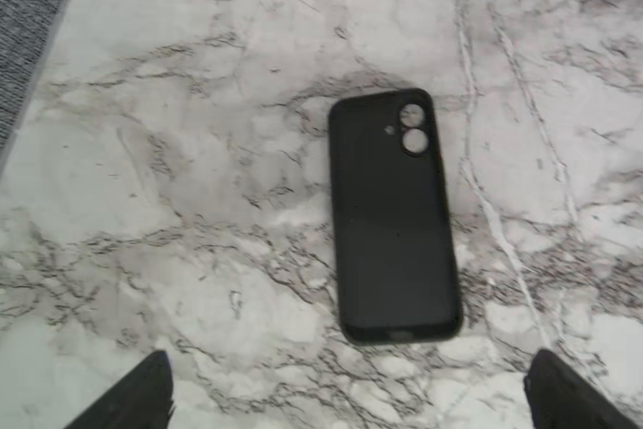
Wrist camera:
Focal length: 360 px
The phone appears at a camera distance of 231 millimetres.
In reality, the phone is 74 millimetres wide.
